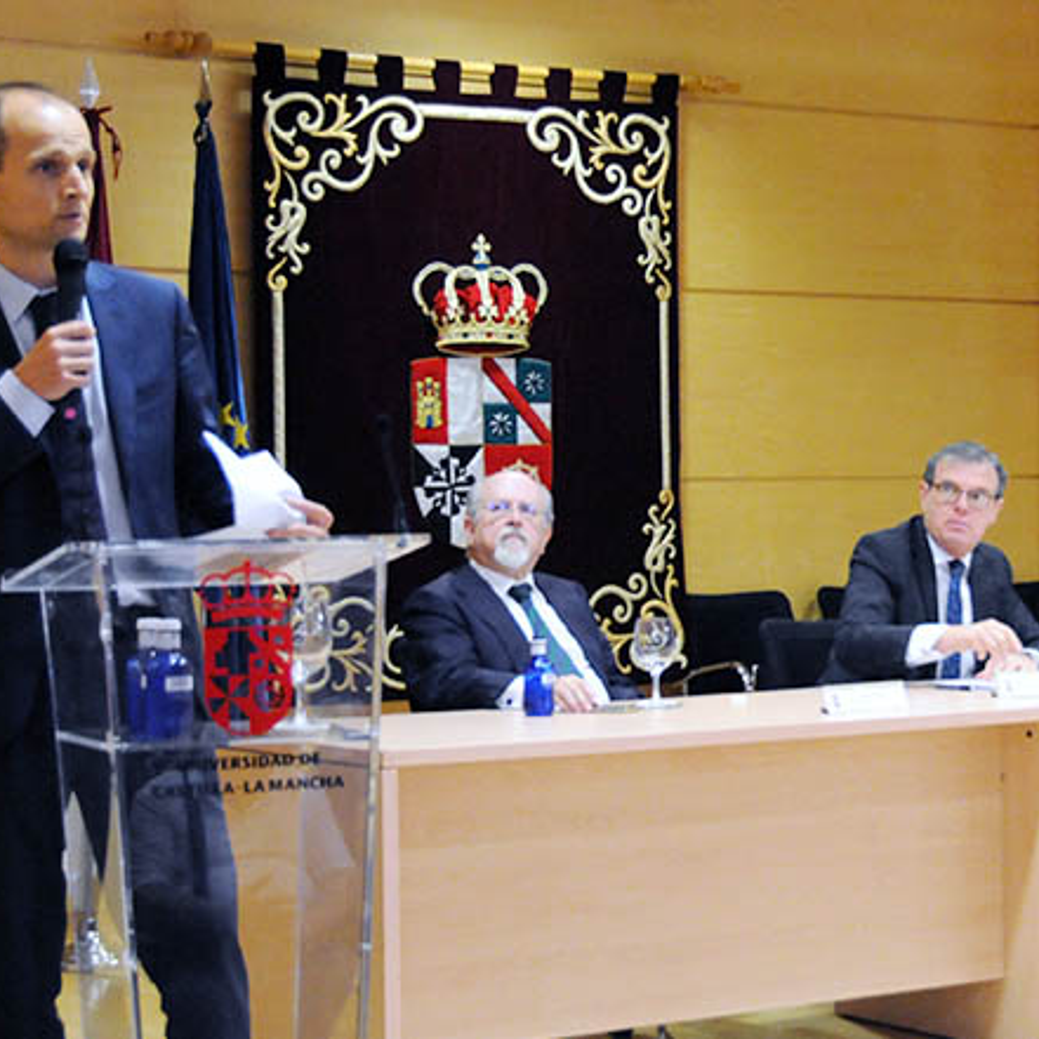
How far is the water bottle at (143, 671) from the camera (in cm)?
239.5
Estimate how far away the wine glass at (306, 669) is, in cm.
252.0
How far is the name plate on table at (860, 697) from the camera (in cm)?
414.8
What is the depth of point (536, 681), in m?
3.988
